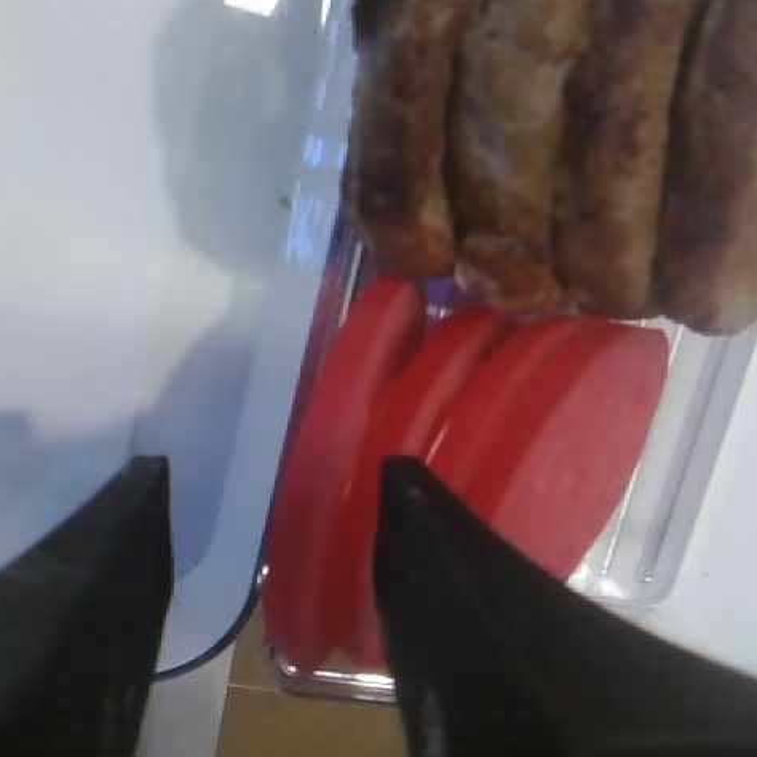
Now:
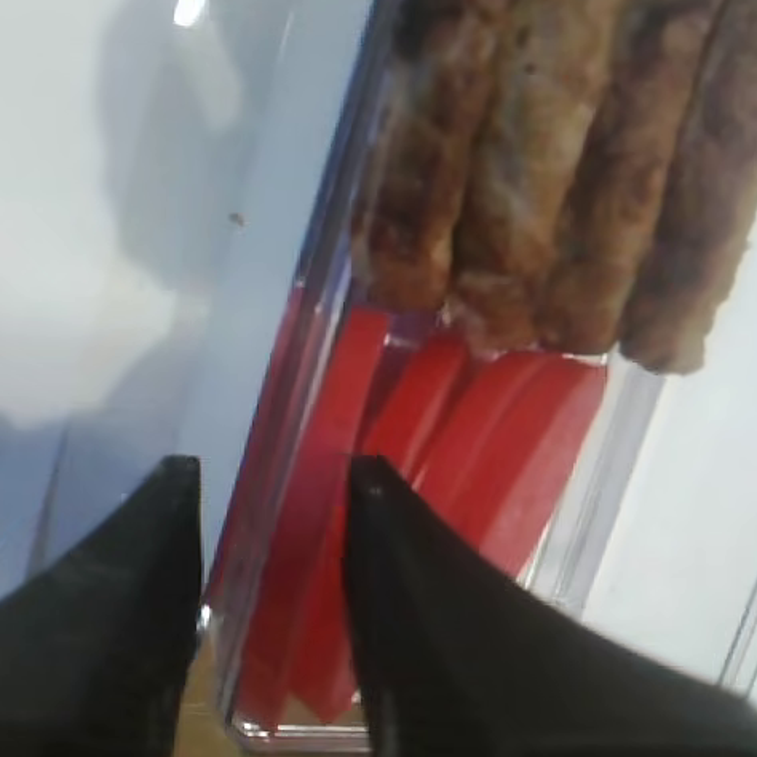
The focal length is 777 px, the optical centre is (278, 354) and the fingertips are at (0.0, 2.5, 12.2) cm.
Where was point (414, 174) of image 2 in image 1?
[386, 143]
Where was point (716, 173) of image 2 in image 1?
[727, 122]
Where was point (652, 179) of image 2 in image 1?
[638, 132]
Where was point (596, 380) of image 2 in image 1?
[655, 346]
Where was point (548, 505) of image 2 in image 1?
[615, 478]
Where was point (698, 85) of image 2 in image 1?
[697, 37]
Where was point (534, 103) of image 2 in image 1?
[499, 67]
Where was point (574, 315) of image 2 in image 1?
[590, 274]
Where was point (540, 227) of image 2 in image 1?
[525, 186]
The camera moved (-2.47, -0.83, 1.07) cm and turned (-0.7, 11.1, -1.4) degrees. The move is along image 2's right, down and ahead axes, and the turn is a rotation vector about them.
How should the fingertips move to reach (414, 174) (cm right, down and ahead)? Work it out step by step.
Same point in image 1: (386, 143)
Lens distortion: small
Corrected for the turn = (386, 143) rotated by (0.7, -11.1, 1.4) degrees = (240, 135)
Shift in x = 240 - 414 = -174 px
Pixels from centre = 240 - 278 = -38 px
Depth = (focal length * move right - pixels from centre * move ahead) / shift = (777 * (-2.47) - (-38) * 1.07) / (-174) = (-1919.19 - (-40.66)) / (-174) = -1878.53 / (-174) = 10.8 cm
Right of the camera = (x - centre x) * depth / focal length = (414 - 278) * 10.8 / 777 = 1.9 cm
Down from the camera = (y - centre y) * depth / focal length = (174 - 354) * 10.8 / 777 = -2.5 cm
Offset = (right, down, depth) - fingertips = (1.9, -2.5, 10.8) - (0.0, 2.5, 12.2) = (1.9, -5.0, -1.4) cm
If I closed now, would that point be between the fingertips? no
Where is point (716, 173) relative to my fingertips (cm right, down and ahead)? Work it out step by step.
Same point in image 1: (727, 122)
Lens distortion: small
Corrected for the turn = (727, 122) rotated by (0.7, -11.1, 1.4) degrees = (550, 140)
Shift in x = 550 - 716 = -166 px
Pixels from centre = 550 - 278 = 272 px
Depth = (focal length * move right - pixels from centre * move ahead) / shift = (777 * (-2.47) - 272 * 1.07) / (-166) = (-1919.19 - 291.04) / (-166) = -2210.23 / (-166) = 13.3 cm
Right of the camera = (x - centre x) * depth / focal length = (716 - 278) * 13.3 / 777 = 7.5 cm
Down from the camera = (y - centre y) * depth / focal length = (173 - 354) * 13.3 / 777 = -3.1 cm
Offset = (right, down, depth) - fingertips = (7.5, -3.1, 13.3) - (0.0, 2.5, 12.2) = (7.5, -5.6, 1.1) cm
If I closed now, would that point be between the fingertips? no
